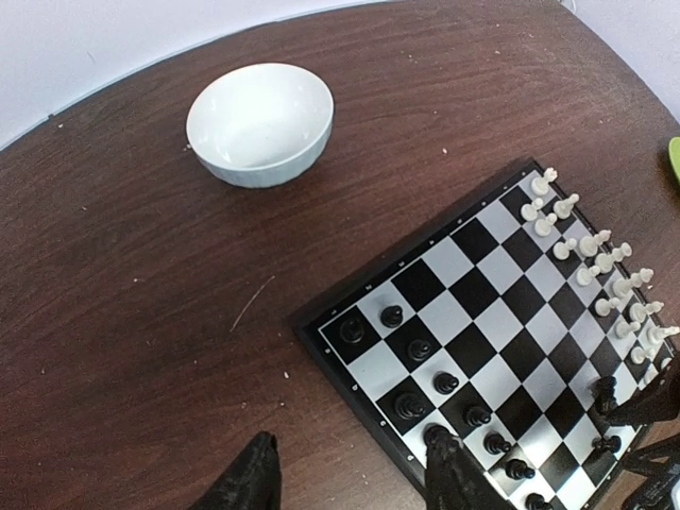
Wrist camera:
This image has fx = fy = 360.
How far is point (209, 31) from where the picture was taken?
A: 64 millimetres B: 392 millimetres C: 214 millimetres D: 117 millimetres
B
How far is point (137, 133) from where the picture was taken?
A: 323 millimetres B: 575 millimetres C: 1024 millimetres
A
How far is point (185, 122) from where the picture was taken?
A: 330 millimetres B: 505 millimetres
A
How far is point (389, 495) from where the picture was taken?
A: 397 millimetres B: 224 millimetres C: 126 millimetres D: 706 millimetres
B
How far is point (157, 24) from where the picture was taken?
A: 700 millimetres B: 169 millimetres C: 344 millimetres D: 83 millimetres
C
